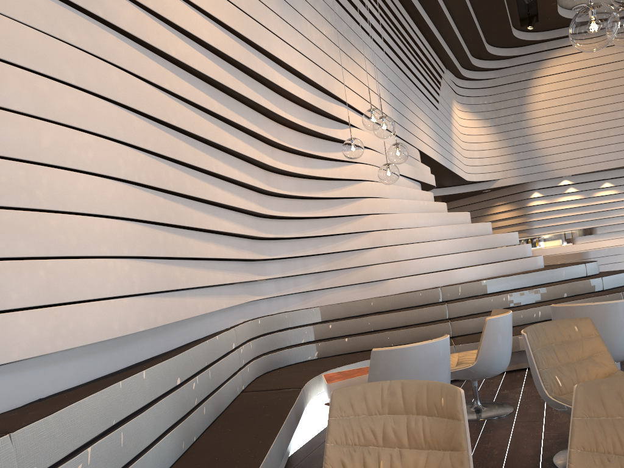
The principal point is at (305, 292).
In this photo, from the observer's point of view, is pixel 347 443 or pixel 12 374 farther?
pixel 347 443

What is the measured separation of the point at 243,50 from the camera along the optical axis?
3.63 m

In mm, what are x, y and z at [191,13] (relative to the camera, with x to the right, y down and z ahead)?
(-658, -1609, 3099)

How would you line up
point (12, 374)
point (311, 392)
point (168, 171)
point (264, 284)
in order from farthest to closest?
point (264, 284) > point (311, 392) > point (168, 171) > point (12, 374)

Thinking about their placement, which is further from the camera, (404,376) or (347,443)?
(404,376)

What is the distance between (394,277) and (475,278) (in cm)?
115

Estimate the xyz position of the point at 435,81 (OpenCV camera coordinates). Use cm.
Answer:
(243, -393, 1006)

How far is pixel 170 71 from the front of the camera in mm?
2967

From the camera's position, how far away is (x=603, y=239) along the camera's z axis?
13514 millimetres

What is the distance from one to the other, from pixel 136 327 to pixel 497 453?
7.48 ft

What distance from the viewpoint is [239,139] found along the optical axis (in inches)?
150

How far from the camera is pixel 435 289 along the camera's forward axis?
19.7ft

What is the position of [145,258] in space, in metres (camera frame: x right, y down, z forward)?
(-0.86, -0.18, 2.87)

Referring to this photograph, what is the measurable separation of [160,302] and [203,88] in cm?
139

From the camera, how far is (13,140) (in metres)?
1.94

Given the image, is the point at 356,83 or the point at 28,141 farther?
the point at 356,83

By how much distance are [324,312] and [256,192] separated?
5.66 feet

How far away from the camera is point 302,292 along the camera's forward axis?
220 inches

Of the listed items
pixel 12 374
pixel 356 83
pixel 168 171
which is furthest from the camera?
pixel 356 83

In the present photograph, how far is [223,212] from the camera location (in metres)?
3.78

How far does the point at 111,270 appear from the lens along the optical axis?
2377 millimetres

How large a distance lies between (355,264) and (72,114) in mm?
3815

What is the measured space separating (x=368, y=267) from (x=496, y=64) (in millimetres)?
9135
